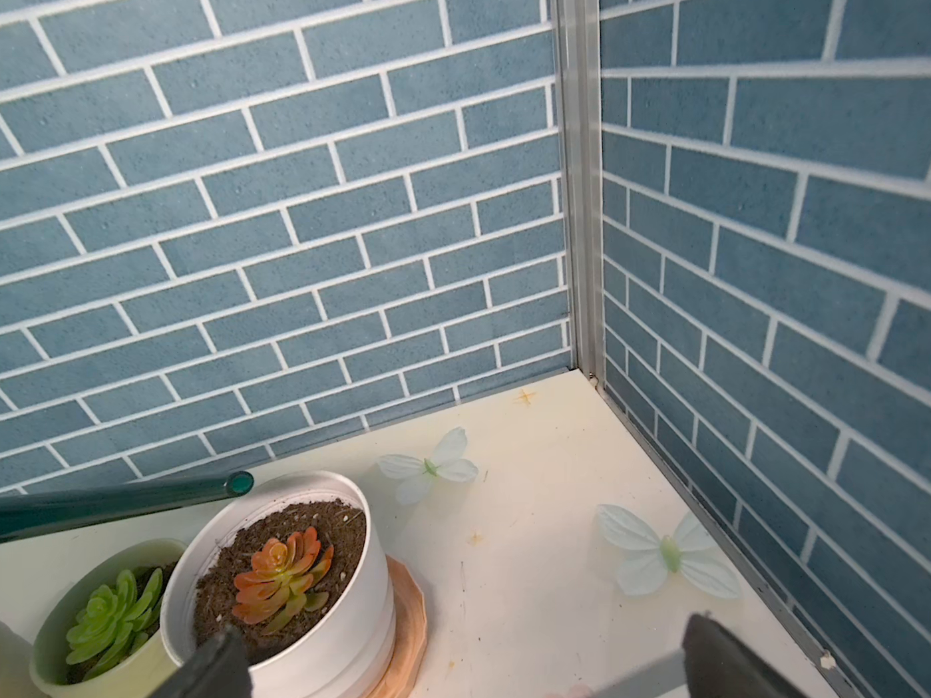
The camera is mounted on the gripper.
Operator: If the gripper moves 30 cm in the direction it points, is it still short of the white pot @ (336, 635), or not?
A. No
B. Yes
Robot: A. No
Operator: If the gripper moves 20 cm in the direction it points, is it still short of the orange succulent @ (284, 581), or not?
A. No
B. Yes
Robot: A. No
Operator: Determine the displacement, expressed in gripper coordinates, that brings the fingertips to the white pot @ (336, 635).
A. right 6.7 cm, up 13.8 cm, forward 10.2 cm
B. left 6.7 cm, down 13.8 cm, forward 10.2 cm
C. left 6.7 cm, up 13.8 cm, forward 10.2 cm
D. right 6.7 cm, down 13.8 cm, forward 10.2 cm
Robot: B. left 6.7 cm, down 13.8 cm, forward 10.2 cm
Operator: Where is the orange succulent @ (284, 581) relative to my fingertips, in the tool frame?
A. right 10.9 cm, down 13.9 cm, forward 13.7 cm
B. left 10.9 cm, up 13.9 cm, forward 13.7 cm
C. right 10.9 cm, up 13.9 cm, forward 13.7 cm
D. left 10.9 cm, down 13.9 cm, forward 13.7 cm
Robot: D. left 10.9 cm, down 13.9 cm, forward 13.7 cm
